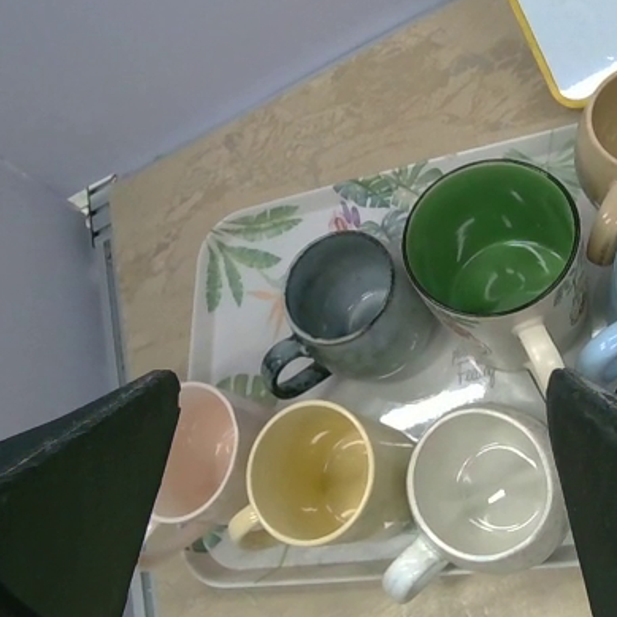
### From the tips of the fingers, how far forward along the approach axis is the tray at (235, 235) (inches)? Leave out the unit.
13.0

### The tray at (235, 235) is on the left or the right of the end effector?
left

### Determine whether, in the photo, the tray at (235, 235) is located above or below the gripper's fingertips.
above

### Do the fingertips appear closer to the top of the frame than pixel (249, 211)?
no

